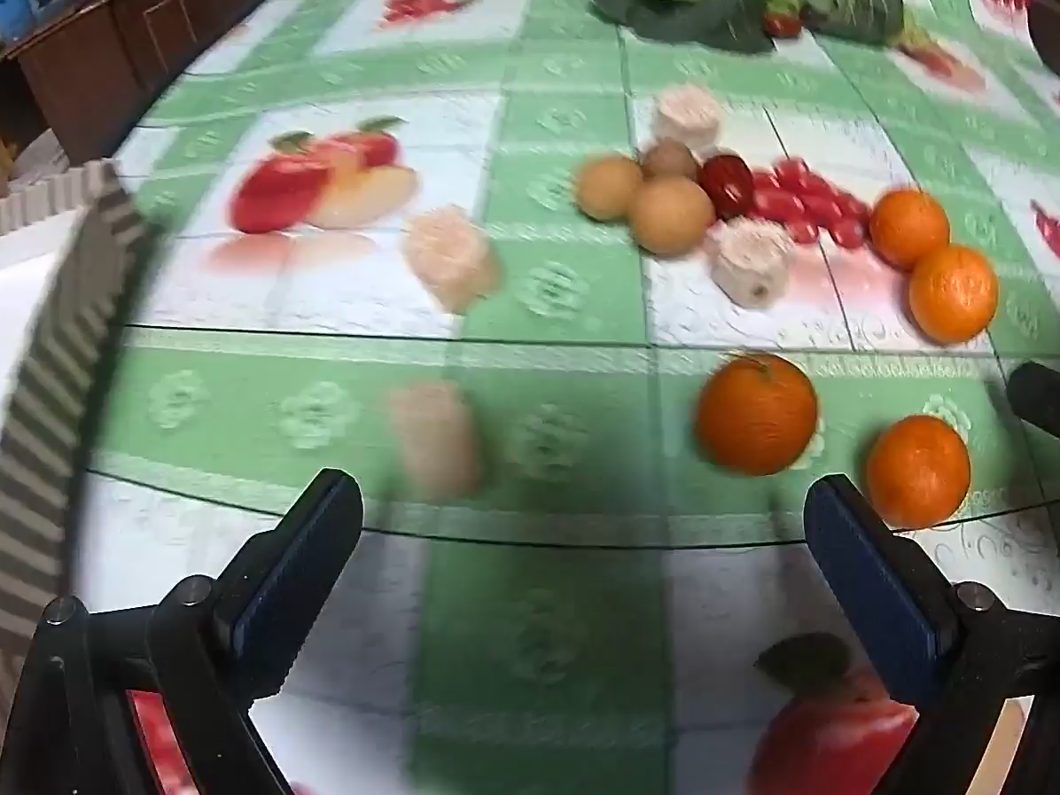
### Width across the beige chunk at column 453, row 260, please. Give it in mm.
Maybe 24 mm.

